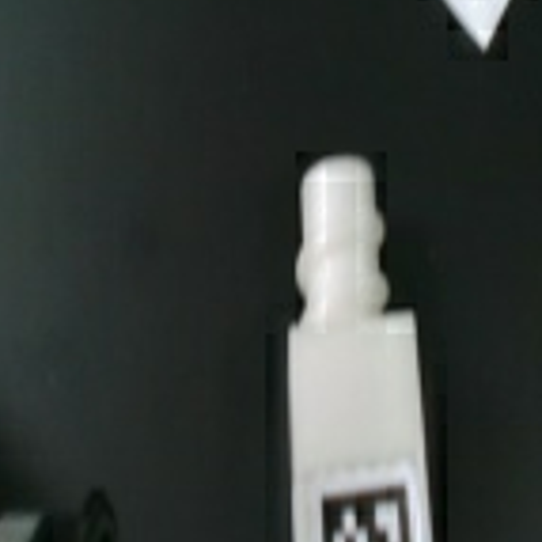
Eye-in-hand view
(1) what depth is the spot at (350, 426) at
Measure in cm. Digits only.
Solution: 13
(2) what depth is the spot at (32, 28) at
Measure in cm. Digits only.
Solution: 19
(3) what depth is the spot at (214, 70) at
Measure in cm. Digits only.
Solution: 19
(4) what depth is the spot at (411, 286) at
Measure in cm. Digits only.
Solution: 17
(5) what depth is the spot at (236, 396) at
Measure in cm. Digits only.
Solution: 17
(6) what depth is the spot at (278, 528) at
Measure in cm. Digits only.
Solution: 16
